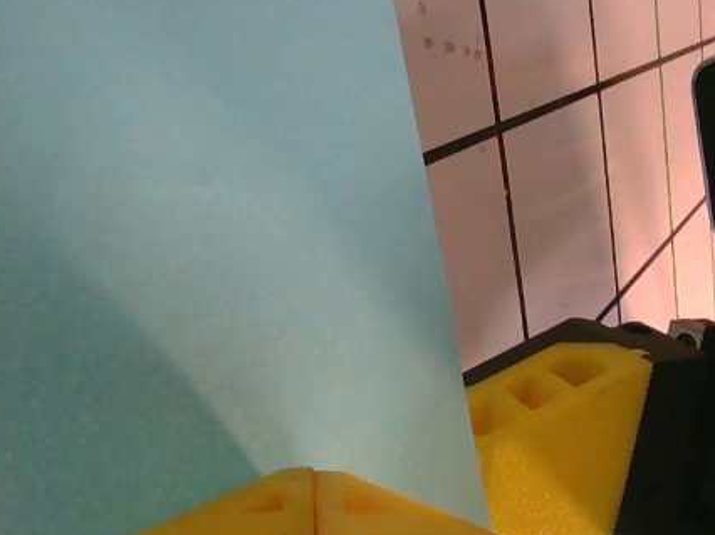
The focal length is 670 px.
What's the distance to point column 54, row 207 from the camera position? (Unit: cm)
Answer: Around 10 cm.
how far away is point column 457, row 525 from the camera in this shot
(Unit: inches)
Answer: Around 3 in.
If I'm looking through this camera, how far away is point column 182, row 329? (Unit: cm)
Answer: Around 11 cm.
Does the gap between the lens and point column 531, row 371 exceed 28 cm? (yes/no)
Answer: No.
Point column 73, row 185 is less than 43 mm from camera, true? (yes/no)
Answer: No.
